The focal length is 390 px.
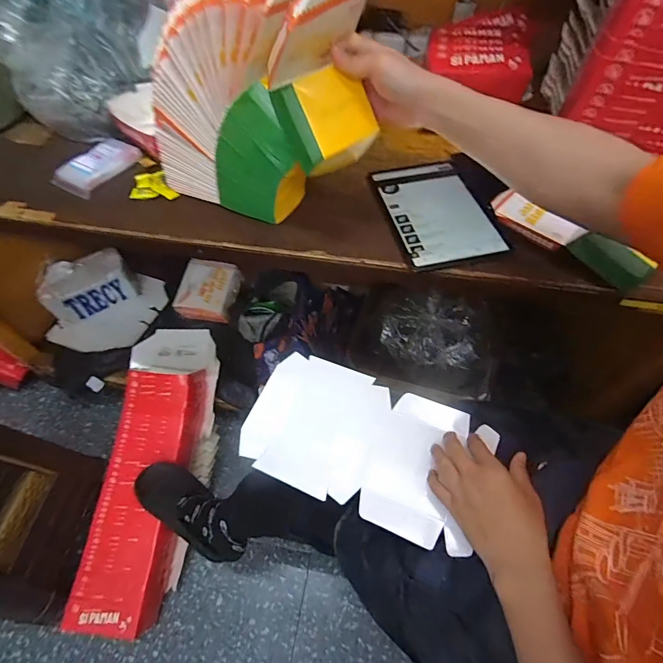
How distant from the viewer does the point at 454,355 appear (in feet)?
3.166

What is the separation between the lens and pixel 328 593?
3.364 ft

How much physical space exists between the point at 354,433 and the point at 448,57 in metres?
0.674

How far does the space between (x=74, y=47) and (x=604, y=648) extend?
1195mm

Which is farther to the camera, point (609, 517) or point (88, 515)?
point (88, 515)

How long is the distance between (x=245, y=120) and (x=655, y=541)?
2.062ft

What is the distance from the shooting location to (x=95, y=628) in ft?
2.885

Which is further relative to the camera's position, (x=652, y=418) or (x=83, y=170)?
(x=83, y=170)

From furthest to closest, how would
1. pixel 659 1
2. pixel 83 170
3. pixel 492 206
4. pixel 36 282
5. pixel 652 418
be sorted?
pixel 36 282
pixel 83 170
pixel 492 206
pixel 659 1
pixel 652 418

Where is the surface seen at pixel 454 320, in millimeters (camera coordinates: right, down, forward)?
(307, -28, 963)

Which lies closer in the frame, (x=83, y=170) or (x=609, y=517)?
(x=609, y=517)

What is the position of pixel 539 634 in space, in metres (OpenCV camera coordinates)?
(0.178, 0.260, 0.330)

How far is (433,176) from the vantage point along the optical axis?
2.269 ft

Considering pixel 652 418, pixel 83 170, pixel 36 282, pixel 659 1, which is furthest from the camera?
pixel 36 282

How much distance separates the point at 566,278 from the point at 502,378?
42.7 cm

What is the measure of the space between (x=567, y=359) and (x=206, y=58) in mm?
877

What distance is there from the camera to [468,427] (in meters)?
0.519

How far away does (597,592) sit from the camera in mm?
339

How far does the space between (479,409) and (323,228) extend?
0.361m

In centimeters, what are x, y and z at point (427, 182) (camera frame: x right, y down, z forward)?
(16.9, -26.1, 67.7)

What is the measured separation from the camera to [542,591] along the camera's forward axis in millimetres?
344

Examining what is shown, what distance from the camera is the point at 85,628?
87.4 centimetres

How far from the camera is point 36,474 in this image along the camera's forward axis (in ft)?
2.864
